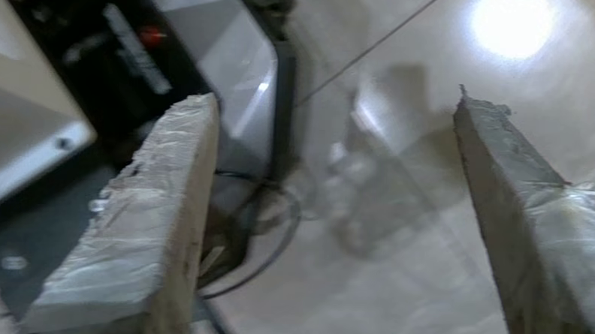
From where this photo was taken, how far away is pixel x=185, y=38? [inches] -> 21.9
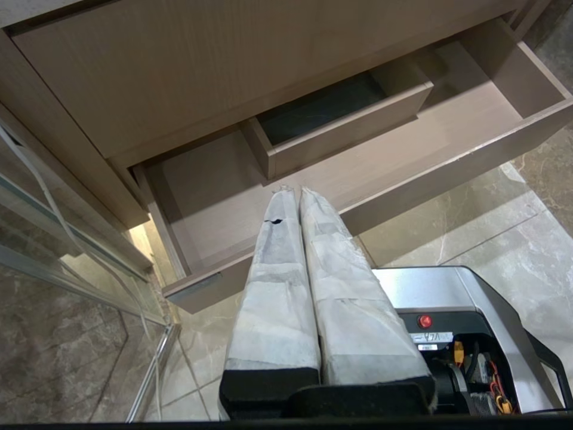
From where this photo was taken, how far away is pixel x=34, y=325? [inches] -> 39.1
